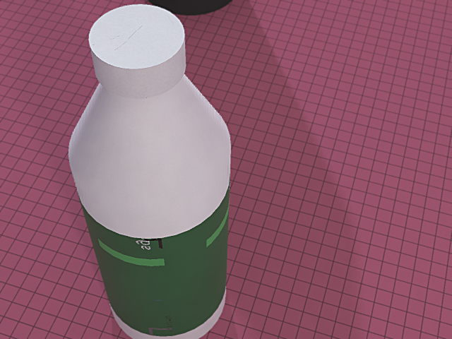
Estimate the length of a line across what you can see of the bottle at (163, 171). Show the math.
Real size ≈ 5.9 cm
Opposite edges: (71, 171), (229, 171)
Apparent size = 229 - 71 = 158 px
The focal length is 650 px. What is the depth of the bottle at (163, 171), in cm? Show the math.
Depth = focal length · real size / apparent size = 650 · 5.9 / 158 = 24.3 cm
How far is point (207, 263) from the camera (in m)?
0.279
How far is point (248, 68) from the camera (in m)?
0.452
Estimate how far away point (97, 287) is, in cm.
35.0
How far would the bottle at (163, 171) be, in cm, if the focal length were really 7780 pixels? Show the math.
Depth = focal length · real size / apparent size = 7780 · 5.9 / 158 = 290.5 cm
